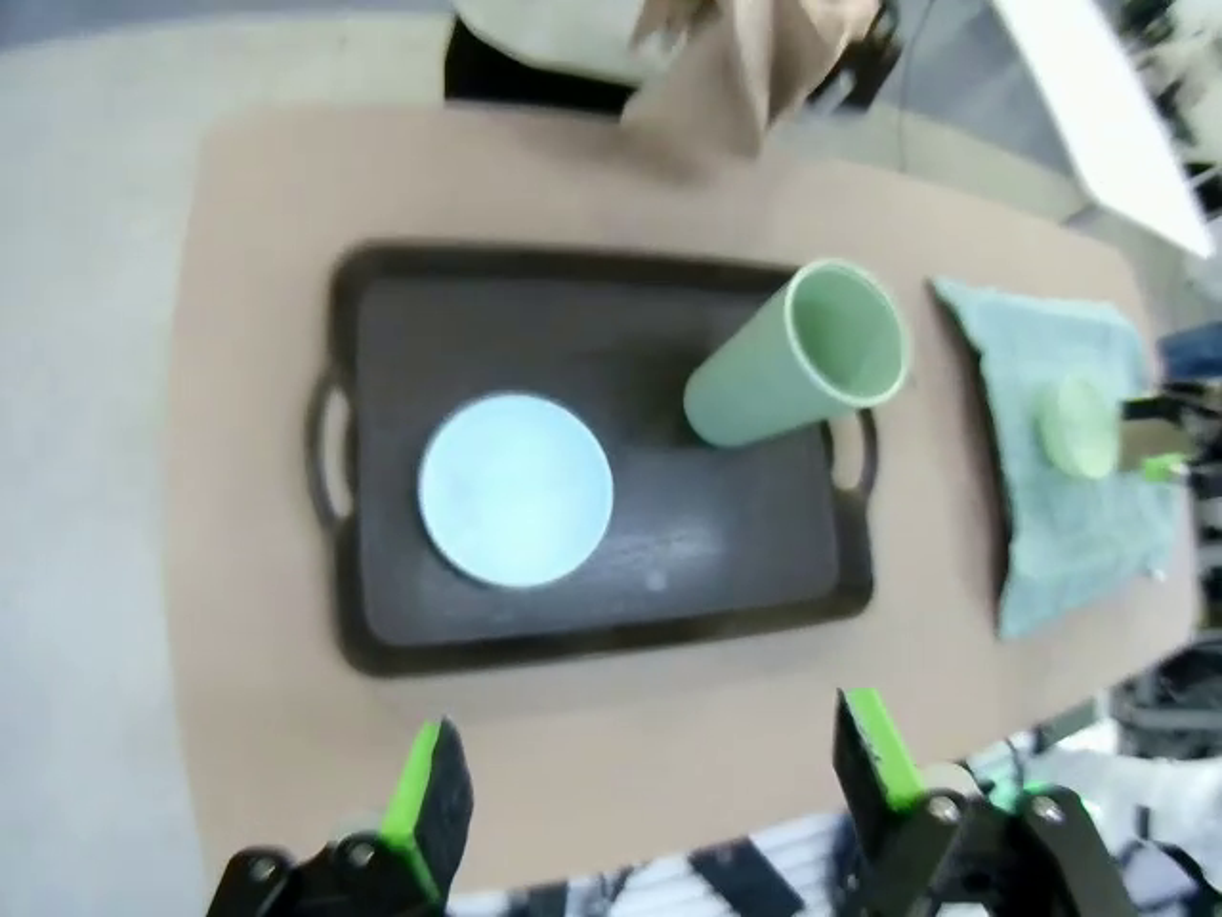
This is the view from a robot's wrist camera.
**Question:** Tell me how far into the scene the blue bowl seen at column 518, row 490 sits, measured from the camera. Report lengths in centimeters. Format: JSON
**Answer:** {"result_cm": 41.9}

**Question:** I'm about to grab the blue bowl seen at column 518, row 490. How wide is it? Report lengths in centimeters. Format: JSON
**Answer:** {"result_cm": 12.1}

